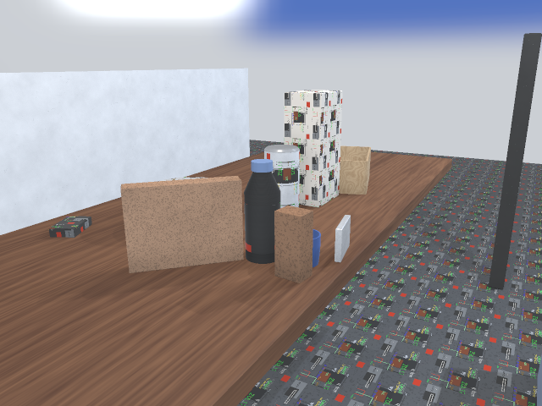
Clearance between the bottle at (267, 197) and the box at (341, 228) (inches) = 3.1
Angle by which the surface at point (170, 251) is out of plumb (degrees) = 0
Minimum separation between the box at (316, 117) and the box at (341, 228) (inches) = 7.7
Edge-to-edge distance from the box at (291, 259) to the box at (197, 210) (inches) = 2.7
